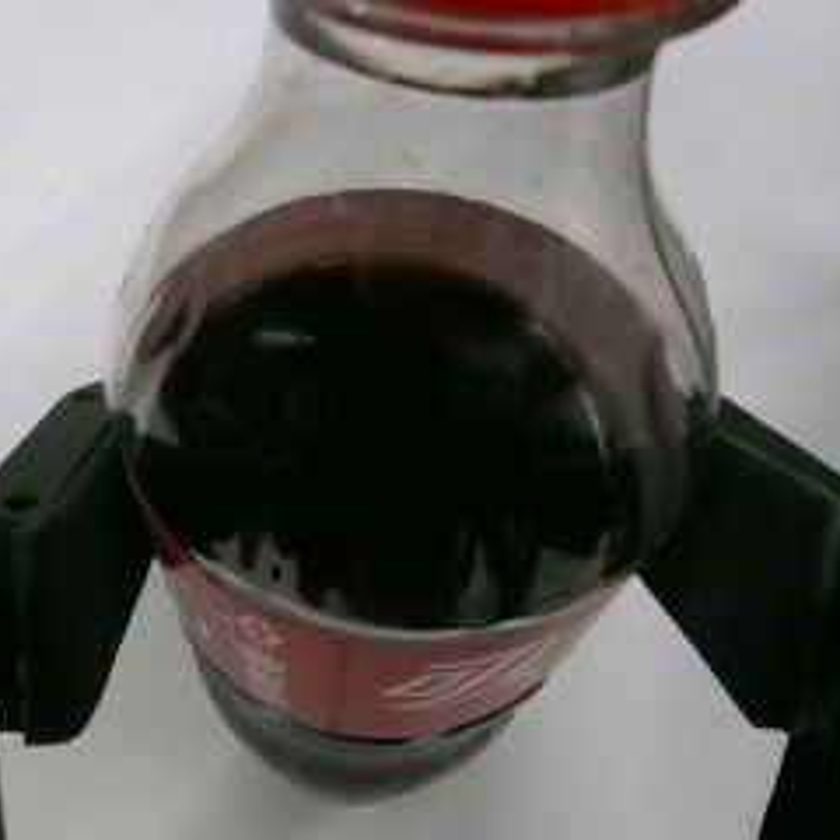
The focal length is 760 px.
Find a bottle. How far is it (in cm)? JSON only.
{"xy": [411, 393], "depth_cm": 6.7}
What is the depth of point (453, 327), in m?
0.066
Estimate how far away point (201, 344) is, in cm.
7.3
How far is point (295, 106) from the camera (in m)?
0.064
